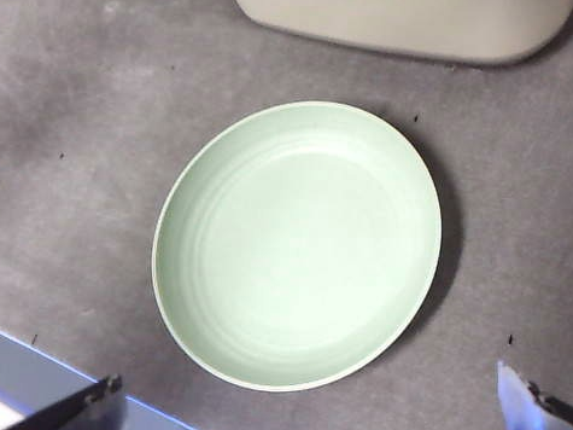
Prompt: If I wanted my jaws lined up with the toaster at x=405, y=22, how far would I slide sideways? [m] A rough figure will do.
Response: 0.06 meters to the right

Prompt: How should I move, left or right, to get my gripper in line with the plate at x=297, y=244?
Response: left

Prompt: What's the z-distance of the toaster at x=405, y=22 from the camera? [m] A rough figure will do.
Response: 0.35 meters

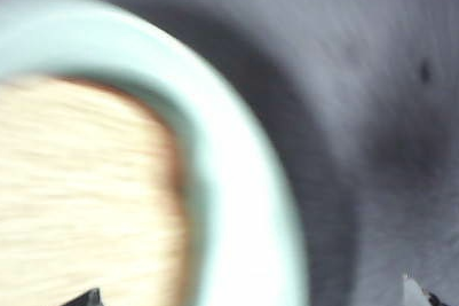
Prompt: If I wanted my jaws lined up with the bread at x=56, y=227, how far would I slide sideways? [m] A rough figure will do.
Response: 0.08 meters to the left

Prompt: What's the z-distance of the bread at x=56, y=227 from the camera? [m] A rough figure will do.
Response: 0.21 meters

